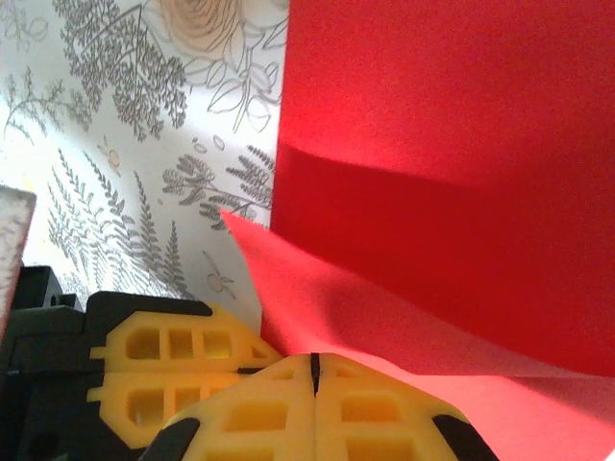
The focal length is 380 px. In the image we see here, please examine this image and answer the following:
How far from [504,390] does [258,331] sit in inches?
3.39

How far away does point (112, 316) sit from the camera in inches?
4.43

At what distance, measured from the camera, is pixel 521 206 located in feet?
0.245

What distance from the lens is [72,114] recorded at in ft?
0.574

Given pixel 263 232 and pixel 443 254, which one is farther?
pixel 263 232

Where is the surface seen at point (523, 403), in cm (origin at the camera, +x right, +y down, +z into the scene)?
(5.1, 4.1, 8.8)

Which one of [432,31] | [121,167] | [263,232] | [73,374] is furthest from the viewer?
[121,167]

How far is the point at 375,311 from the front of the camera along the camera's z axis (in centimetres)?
10.3

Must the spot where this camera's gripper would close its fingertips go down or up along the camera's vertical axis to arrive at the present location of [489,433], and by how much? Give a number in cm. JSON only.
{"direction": "down", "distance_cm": 1.8}

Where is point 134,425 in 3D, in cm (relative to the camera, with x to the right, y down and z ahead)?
(-4.6, 5.1, 9.7)

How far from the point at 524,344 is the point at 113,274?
0.664 ft

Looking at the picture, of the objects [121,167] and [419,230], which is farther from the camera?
[121,167]

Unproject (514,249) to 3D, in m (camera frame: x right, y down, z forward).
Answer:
(0.043, 0.004, 0.078)

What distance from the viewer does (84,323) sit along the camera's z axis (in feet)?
0.352

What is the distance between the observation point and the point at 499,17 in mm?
67

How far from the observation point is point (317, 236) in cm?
10.8

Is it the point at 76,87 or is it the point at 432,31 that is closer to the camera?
the point at 432,31

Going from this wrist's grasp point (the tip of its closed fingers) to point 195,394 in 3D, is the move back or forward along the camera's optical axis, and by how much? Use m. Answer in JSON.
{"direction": "forward", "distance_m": 0.020}

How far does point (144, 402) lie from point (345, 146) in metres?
0.091

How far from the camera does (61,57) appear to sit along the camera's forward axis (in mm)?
164

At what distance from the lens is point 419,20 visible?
0.244ft

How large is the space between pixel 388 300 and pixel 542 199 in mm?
44

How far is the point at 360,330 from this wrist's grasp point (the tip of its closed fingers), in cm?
2.1

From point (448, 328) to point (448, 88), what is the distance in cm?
5.6

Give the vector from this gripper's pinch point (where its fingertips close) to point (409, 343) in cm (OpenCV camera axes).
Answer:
(2.5, -0.5, 0.7)

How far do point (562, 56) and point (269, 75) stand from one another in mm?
67

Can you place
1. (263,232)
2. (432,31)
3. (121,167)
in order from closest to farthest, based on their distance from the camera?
(432,31) → (263,232) → (121,167)
